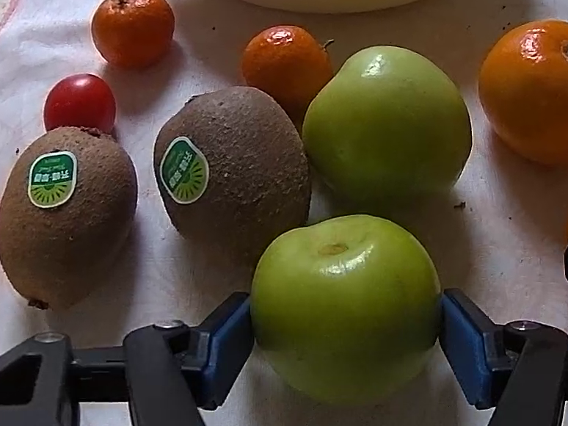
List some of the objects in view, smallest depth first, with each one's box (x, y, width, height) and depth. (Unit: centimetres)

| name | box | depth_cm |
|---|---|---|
| brown kiwi | [154, 87, 157, 177] | 16.5 |
| large orange | [241, 25, 92, 98] | 20.1 |
| red cherry tomato | [43, 73, 74, 61] | 20.2 |

